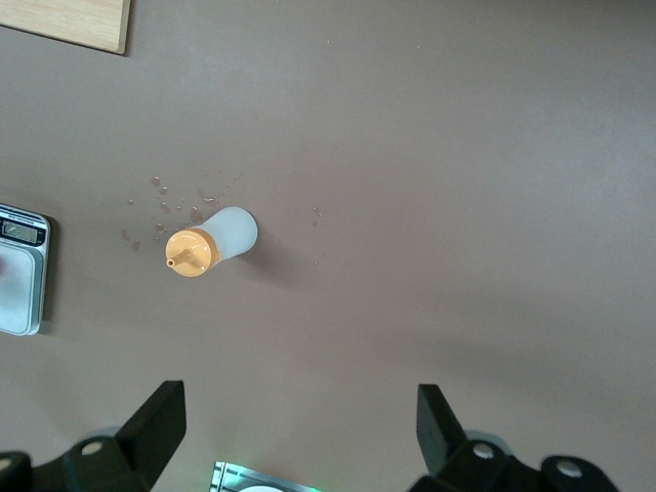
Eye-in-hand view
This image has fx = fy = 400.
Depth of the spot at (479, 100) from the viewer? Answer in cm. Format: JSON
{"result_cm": 52.4}

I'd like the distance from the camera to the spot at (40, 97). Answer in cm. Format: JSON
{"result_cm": 58.2}

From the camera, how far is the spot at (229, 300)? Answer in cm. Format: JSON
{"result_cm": 61.9}

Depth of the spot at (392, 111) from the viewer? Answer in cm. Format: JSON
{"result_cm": 53.8}

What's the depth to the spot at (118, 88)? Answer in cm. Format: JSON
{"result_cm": 56.8}

